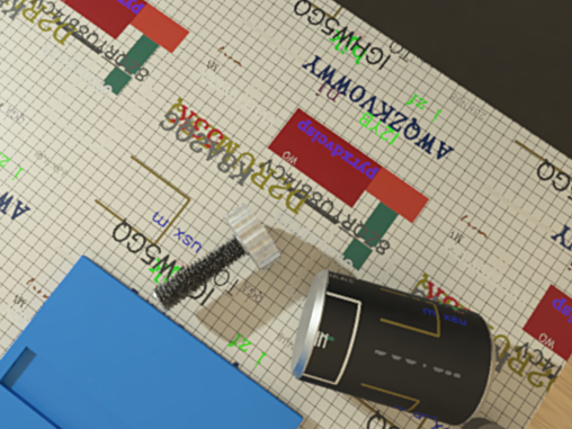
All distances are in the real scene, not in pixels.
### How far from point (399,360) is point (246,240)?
118 mm

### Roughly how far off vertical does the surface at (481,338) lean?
58 deg

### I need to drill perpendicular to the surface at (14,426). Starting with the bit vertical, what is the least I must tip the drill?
0 deg

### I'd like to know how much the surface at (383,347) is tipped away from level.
2 deg

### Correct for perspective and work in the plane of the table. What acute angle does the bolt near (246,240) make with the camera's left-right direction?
35 deg

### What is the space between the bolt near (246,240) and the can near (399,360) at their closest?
27 mm

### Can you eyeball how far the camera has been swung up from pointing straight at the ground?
12 deg

